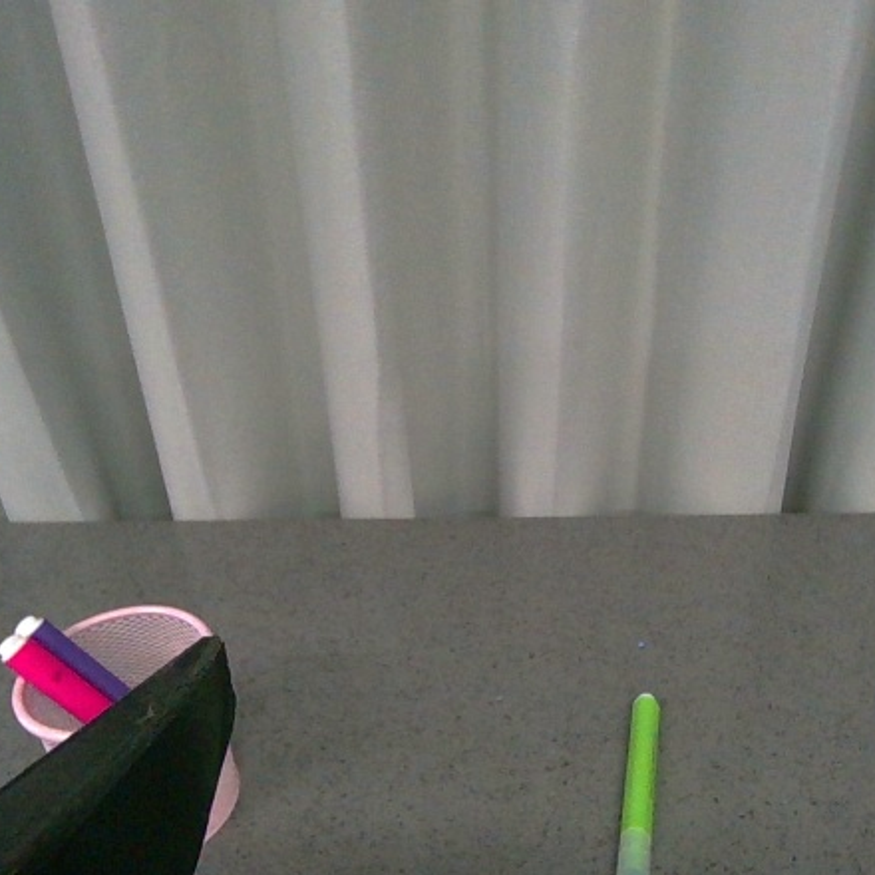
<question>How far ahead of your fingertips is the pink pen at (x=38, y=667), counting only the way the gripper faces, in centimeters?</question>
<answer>19.4 centimeters</answer>
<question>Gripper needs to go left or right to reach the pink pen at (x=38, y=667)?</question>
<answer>Left</answer>
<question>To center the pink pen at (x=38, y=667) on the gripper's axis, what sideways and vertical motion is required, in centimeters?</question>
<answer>21.0 centimeters left and 18.2 centimeters down</answer>
